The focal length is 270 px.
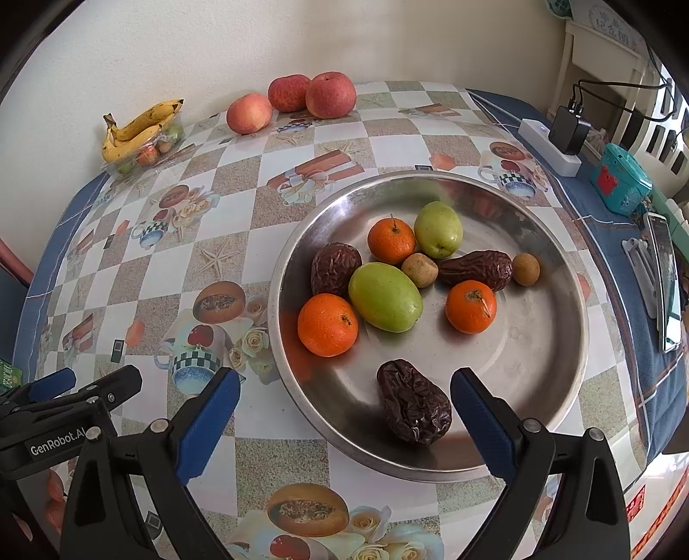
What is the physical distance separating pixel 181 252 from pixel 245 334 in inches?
5.16

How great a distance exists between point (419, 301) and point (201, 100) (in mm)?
578

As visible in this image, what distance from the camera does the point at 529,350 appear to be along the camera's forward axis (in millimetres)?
158

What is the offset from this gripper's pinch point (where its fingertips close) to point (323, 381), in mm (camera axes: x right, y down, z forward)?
(-14, 17, 30)

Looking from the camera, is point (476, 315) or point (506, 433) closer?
point (506, 433)

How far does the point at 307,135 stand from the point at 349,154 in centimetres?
8.1

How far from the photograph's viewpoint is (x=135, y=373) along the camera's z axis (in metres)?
0.126

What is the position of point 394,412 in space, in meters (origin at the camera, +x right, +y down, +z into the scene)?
(0.028, 0.063, 0.132)

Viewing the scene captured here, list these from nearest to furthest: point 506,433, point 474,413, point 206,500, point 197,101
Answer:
1. point 506,433
2. point 474,413
3. point 206,500
4. point 197,101

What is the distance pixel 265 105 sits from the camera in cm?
30.7

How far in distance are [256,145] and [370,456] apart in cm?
36.5

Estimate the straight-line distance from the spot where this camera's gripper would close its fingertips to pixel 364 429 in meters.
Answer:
0.045

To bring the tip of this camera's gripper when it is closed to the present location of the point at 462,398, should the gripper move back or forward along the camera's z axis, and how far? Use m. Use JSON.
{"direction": "back", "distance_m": 0.035}

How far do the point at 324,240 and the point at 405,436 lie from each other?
0.488ft

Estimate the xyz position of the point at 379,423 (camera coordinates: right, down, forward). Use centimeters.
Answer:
(2.2, 7.9, 14.9)

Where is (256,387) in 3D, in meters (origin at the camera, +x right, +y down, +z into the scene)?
(-0.061, 0.064, 0.171)

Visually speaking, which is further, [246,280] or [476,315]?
[246,280]

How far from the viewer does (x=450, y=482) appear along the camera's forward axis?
0.106 meters

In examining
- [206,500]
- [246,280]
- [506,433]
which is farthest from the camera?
[246,280]

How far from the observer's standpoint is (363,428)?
14.1 centimetres

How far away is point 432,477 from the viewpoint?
0.108 metres

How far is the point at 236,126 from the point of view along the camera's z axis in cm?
31.3

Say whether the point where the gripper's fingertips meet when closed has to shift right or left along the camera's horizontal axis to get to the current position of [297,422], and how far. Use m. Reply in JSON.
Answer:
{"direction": "left", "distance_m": 0.031}

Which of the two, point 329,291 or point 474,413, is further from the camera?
point 329,291

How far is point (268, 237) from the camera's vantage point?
23.2 cm

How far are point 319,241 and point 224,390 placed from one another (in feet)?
0.444

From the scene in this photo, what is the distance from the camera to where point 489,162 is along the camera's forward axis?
247 mm
